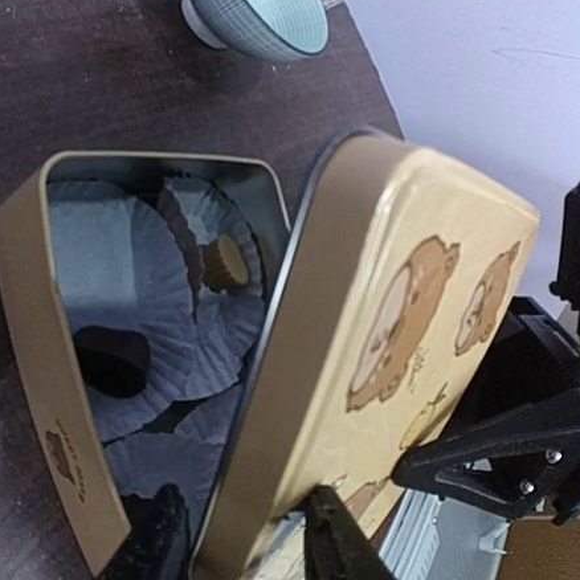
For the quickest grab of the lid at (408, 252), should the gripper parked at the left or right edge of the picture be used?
right
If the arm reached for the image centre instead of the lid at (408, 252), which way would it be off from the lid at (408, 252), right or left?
left
